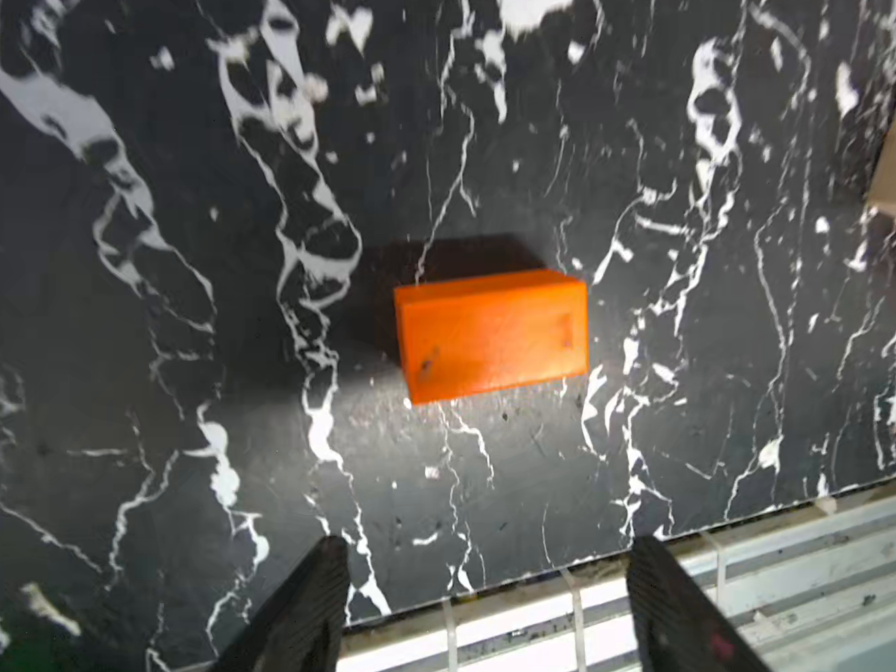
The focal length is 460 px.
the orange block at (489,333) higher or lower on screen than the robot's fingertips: higher
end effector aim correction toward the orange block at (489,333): left by 0.0 cm and up by 2.0 cm
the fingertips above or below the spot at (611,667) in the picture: above
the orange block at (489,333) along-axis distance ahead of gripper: 5.5 cm
